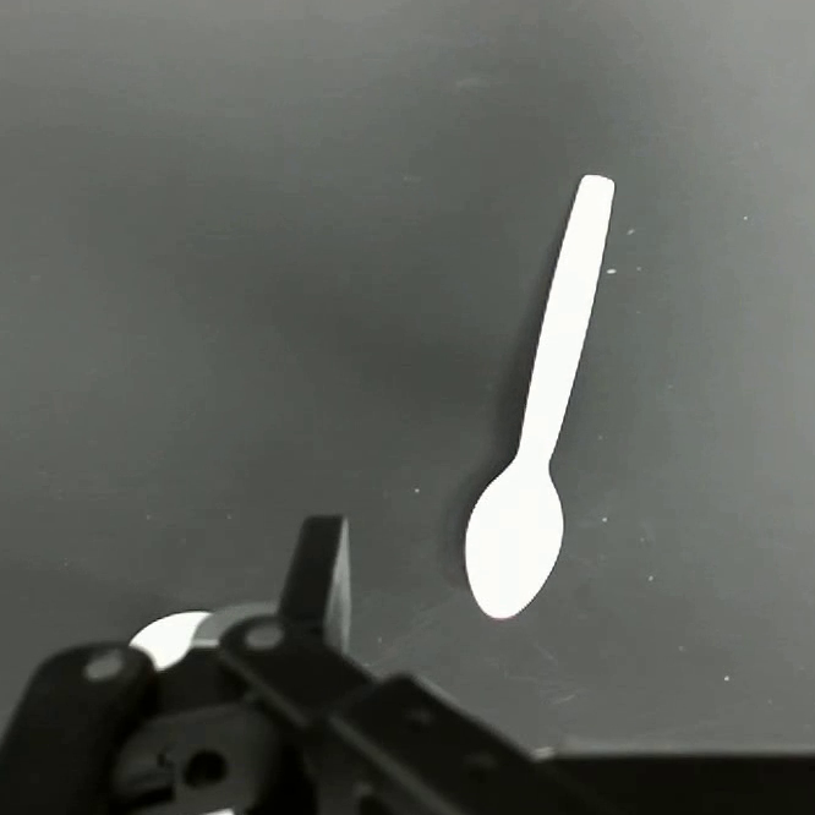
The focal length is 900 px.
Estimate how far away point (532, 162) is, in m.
0.269
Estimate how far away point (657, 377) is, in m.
0.294
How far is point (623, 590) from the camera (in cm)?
32.4
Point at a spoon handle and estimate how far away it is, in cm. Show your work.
Pixel: (575, 277)
Opposite edges: (535, 460), (598, 177)
Size in pixels = sqrt((598 - 535)**2 + (460 - 177)**2) = 290 px
Physical size ~ 9.2 cm
Distance = focal length * physical size / size in pixels = 900 * 9.2 / 290 = 28.6 cm
